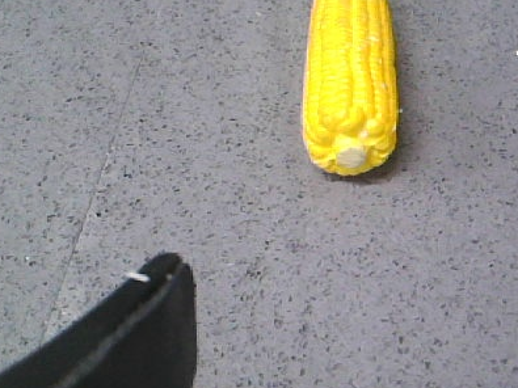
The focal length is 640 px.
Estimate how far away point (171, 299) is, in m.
0.10
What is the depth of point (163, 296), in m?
0.10
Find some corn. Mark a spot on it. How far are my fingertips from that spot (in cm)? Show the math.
Where the fingertips would meet: pixel (373, 295), depth ≈ 11.7 cm
Corn: pixel (350, 93), depth ≈ 30.0 cm
Forward = object depth − fingertip depth = 30.0 − 11.7 = 18.3 cm
Right of the fingertips ≈ -0.6 cm
Down from the fingertips ≈ -4.3 cm
Straight-line distance = √(forward² + right² + down²) = √(18.3² + (-0.6)² + (-4.3)²) = 18.8 cm
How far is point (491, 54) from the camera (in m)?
0.39
